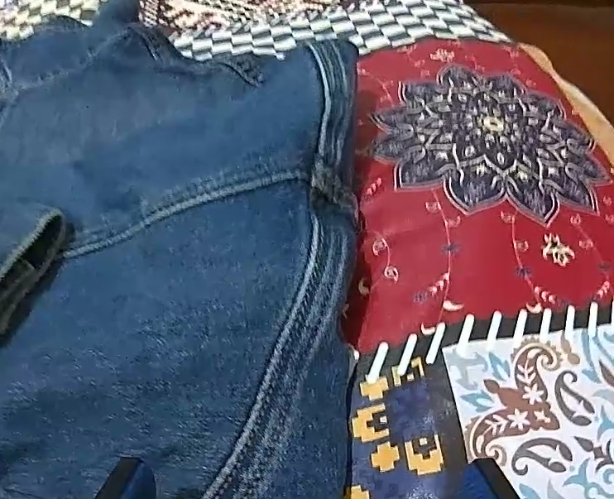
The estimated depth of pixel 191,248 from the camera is 179 mm.
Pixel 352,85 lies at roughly 218 mm from the camera.
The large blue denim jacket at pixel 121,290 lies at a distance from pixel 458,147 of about 155 mm.
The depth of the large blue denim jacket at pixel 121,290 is 178 mm.
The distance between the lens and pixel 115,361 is 163 mm.
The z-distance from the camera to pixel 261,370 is 154 mm.
